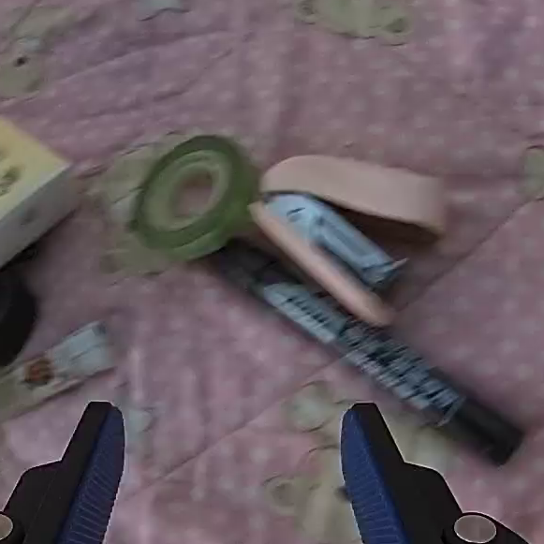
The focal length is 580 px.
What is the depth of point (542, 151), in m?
0.170
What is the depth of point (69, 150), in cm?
25.3
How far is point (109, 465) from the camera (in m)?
0.107
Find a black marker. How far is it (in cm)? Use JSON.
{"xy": [372, 350], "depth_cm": 17.5}
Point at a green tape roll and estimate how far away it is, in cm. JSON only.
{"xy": [199, 190], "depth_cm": 21.6}
